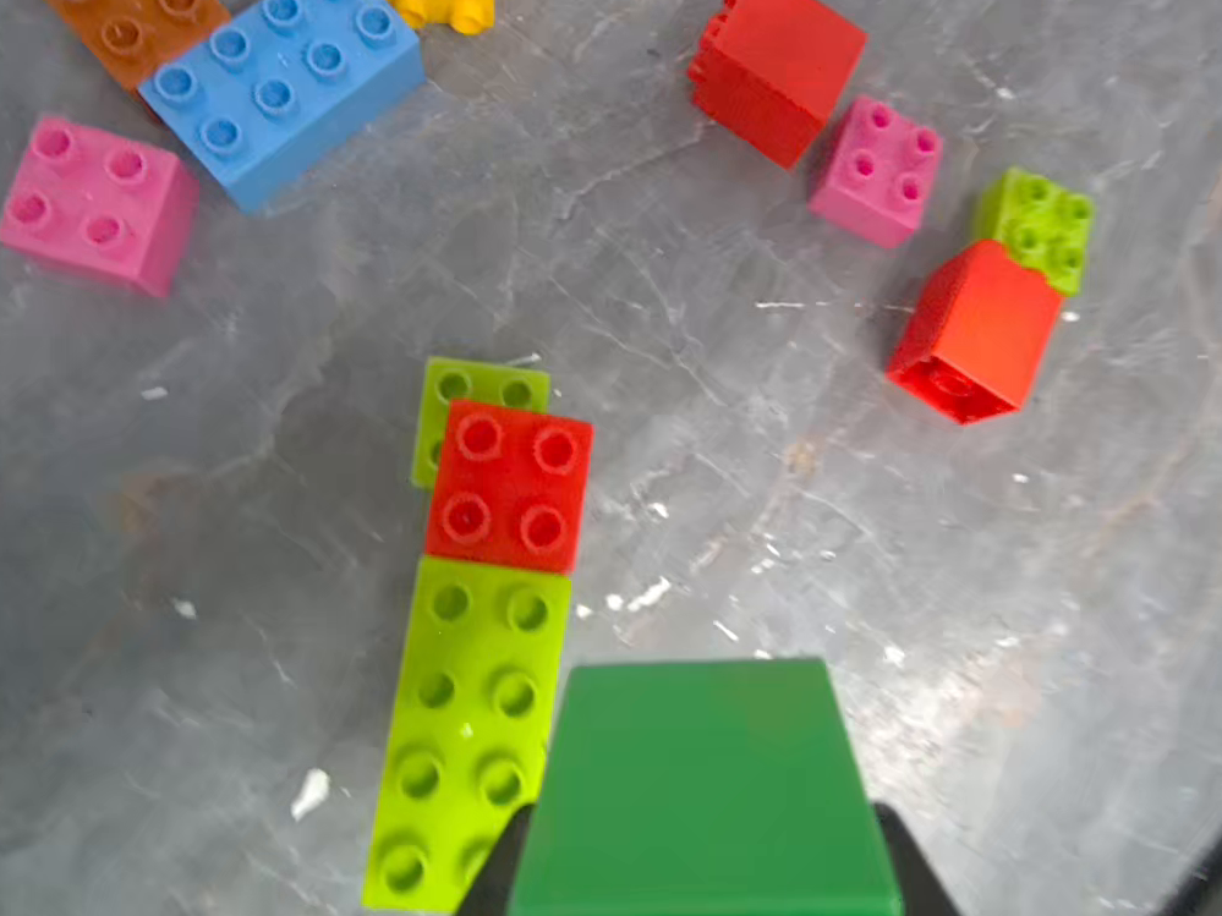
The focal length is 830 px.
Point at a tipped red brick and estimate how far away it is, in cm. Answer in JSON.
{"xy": [776, 58], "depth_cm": 23.9}
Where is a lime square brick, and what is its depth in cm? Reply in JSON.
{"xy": [1042, 225], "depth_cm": 26.6}
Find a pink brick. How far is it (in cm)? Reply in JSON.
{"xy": [94, 206], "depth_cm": 20.1}
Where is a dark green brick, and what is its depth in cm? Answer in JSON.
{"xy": [695, 763], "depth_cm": 8.4}
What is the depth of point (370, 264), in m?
0.23
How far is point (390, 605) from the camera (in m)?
0.22
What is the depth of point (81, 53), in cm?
22.3
